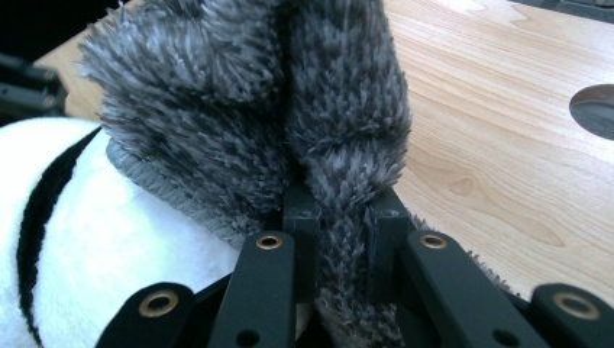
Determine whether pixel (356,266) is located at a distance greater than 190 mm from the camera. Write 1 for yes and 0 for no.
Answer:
0
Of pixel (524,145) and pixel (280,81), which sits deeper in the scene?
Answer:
pixel (524,145)
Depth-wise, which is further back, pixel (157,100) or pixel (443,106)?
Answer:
pixel (443,106)
